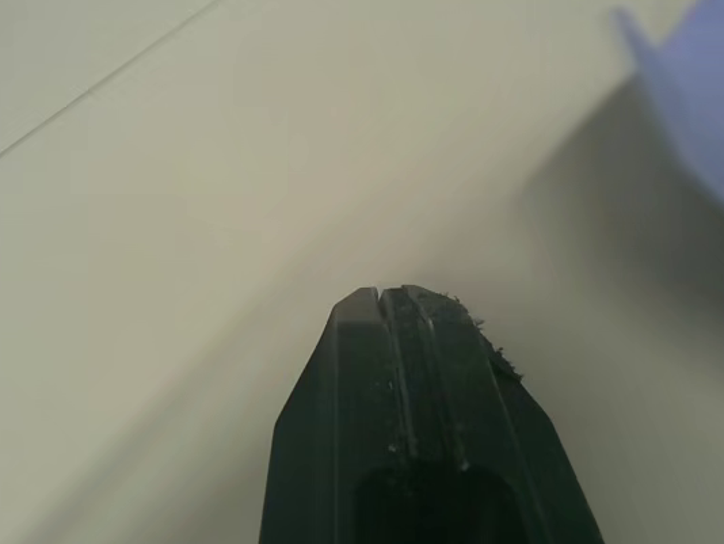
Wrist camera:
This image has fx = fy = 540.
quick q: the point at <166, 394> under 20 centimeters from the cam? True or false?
true
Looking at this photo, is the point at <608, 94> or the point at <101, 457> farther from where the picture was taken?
the point at <608, 94>
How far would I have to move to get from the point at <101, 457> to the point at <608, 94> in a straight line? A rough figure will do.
around 15 centimeters
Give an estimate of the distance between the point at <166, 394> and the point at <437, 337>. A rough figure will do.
around 8 centimeters
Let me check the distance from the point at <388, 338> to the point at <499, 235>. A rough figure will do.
around 6 centimeters
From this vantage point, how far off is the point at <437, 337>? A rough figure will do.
around 7 centimeters
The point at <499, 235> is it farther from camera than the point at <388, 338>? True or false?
true
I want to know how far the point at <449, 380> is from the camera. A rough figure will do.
around 6 centimeters
